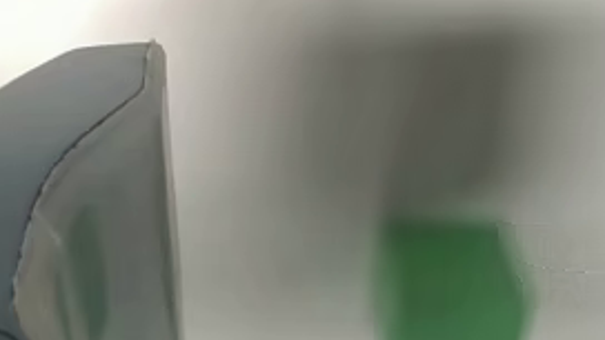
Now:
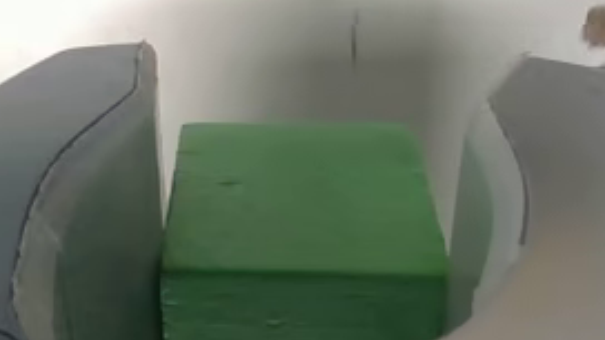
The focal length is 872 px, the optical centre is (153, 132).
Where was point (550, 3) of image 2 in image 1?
out of view
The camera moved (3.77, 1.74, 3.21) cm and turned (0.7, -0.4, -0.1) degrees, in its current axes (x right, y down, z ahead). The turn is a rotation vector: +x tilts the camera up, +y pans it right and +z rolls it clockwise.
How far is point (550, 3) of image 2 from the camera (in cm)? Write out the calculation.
Same point in image 1: out of view, so can't triangulate
Estimated depth ≈ 22.4 cm
